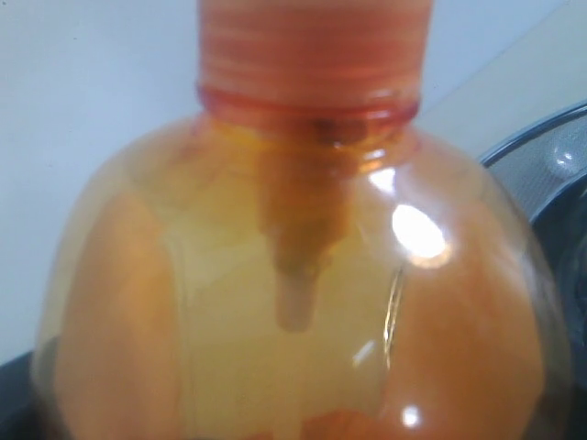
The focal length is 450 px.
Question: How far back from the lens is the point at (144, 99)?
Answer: 34.3 centimetres.

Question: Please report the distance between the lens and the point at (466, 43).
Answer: 44.2 centimetres.

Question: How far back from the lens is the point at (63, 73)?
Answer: 31.7 centimetres.

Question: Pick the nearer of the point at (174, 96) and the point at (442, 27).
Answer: The point at (174, 96).

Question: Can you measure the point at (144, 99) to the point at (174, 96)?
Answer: 2.2 centimetres.

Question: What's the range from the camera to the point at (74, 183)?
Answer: 34.6 centimetres.

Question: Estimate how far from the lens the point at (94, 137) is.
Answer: 34.0 centimetres.

